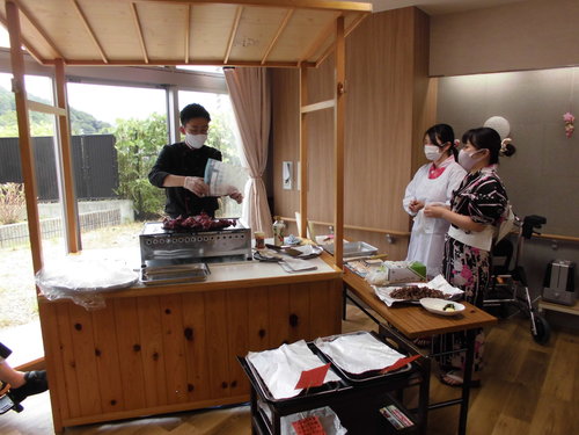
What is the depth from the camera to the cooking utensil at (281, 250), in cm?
297.3
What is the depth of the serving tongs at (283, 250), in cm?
297.3
